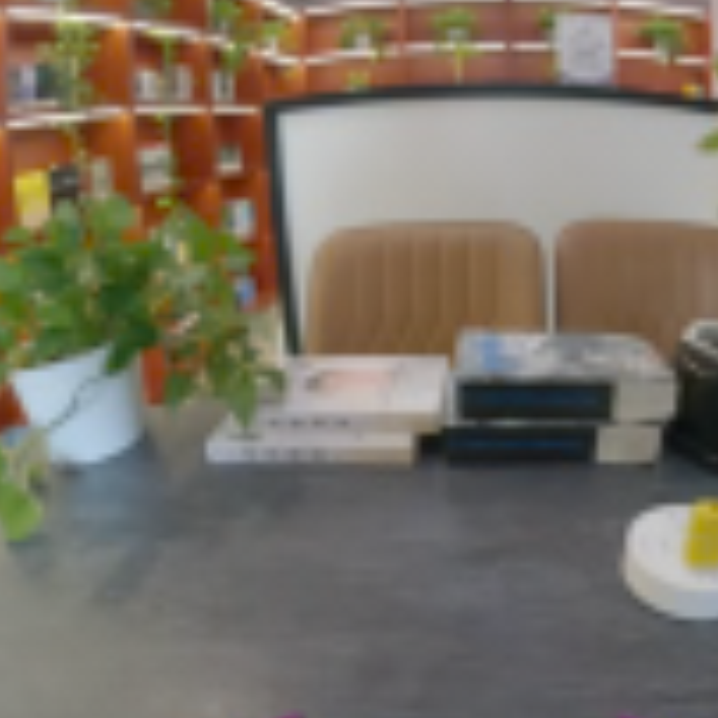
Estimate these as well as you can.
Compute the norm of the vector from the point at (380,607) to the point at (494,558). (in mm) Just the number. 96
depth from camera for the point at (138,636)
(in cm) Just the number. 39.5
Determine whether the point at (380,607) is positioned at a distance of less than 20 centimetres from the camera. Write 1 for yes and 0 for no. 0
